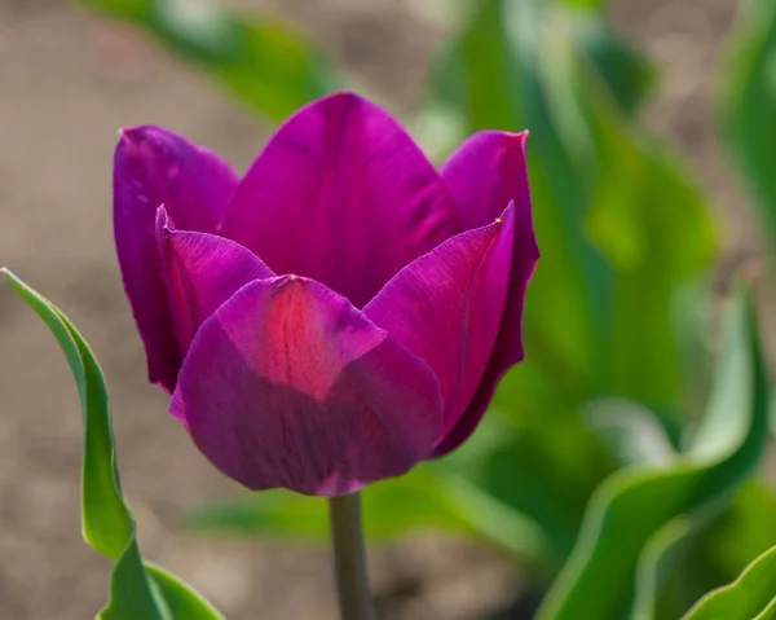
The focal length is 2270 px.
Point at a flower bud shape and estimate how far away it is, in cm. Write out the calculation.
Pixel: (327, 291)
Edge pixels: (126, 284), (521, 299)
Size in pixels = √((521 − 126)² + (299 − 284)²) = 395 px
Physical size ≈ 5.8 cm
Depth = focal length × physical size / size in pixels = 2270 × 5.8 / 395 = 33.3 cm
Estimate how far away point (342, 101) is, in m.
0.348
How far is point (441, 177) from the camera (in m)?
0.349
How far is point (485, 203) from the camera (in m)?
0.343
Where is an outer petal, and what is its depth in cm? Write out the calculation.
Pixel: (305, 392)
Edge pixels: (186, 359), (437, 431)
Size in pixels = √((437 − 186)² + (431 − 359)²) = 261 px
Physical size ≈ 3.7 cm
Depth = focal length × physical size / size in pixels = 2270 × 3.7 / 261 = 32.2 cm
